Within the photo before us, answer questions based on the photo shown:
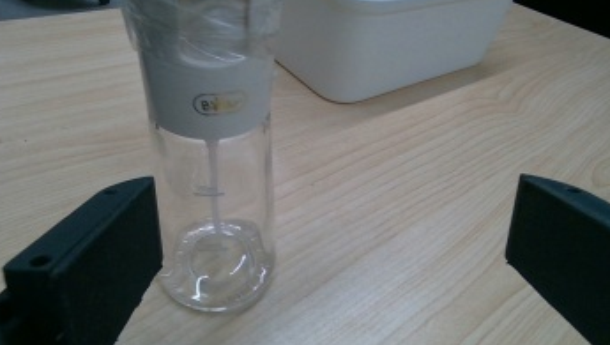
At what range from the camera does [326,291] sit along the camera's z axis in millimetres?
209

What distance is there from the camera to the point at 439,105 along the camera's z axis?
1.222ft

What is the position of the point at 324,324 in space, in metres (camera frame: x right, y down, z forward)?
(0.010, 0.077, 0.196)

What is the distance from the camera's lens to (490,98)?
39.9 cm

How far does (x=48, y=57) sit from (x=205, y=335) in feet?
1.021

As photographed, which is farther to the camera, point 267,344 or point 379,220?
point 379,220

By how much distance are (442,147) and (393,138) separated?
0.042 m

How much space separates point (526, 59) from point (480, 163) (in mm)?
260

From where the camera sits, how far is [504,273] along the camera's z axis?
23.6cm

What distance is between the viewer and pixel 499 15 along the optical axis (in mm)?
404

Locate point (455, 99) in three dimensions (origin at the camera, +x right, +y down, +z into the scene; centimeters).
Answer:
(14.9, -7.2, 38.4)

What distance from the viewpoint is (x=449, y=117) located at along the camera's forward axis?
0.359 m

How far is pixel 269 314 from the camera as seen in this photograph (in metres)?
0.195

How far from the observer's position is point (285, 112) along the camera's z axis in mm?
329

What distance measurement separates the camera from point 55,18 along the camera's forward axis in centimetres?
40.5

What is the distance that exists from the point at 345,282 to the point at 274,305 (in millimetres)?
42

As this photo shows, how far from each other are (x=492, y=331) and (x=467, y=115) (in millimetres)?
218

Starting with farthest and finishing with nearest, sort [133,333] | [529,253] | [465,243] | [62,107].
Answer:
[62,107] → [465,243] → [133,333] → [529,253]

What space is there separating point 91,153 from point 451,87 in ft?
1.124

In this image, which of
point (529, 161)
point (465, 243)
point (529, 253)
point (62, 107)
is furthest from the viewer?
point (529, 161)

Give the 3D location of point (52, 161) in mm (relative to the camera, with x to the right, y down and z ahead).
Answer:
(-169, -7, 249)

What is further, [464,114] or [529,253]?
[464,114]

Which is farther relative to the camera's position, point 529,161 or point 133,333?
point 529,161
